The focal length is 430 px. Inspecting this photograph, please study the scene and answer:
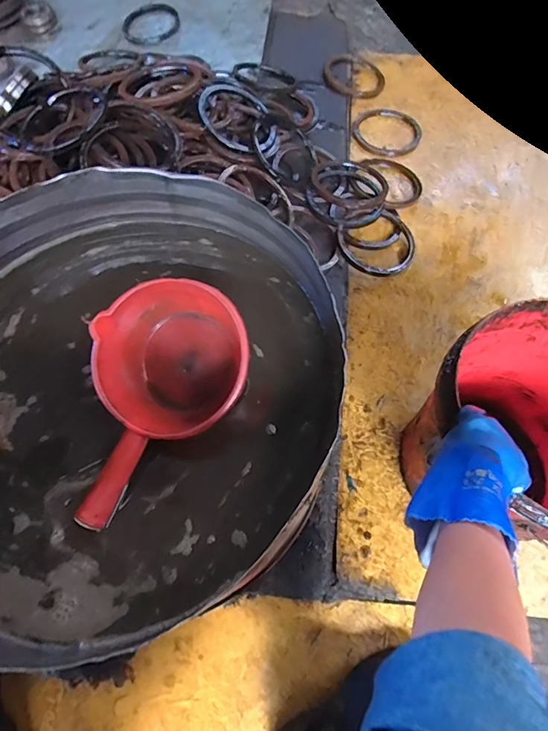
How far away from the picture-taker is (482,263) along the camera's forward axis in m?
1.04

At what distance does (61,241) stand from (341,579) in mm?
709

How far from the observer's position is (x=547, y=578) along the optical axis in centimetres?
72.2

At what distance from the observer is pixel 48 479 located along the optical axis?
50.6 centimetres

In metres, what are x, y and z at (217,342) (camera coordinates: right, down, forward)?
(-0.074, -0.030, 0.557)

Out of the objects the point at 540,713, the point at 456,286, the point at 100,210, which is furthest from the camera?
the point at 456,286

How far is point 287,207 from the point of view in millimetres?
1012

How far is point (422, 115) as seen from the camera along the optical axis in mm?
1348

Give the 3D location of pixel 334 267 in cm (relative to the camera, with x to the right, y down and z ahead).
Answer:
(14.1, -22.8, 100.3)

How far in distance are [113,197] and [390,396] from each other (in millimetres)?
620

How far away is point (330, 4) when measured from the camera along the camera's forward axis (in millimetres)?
1715

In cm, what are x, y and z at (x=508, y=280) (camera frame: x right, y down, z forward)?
(54.8, -20.0, 100.9)

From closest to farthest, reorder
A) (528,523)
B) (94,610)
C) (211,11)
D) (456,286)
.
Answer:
(94,610) < (528,523) < (456,286) < (211,11)

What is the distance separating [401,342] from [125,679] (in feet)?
2.60

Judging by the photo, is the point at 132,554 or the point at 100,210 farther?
the point at 100,210

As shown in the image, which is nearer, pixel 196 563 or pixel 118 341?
pixel 196 563

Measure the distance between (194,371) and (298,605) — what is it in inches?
17.39

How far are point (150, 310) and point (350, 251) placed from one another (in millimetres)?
625

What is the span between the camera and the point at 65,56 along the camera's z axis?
155.5cm

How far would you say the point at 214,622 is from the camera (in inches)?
28.00

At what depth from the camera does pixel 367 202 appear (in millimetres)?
1068

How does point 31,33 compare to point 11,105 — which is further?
point 31,33

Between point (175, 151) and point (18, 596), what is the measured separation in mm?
902
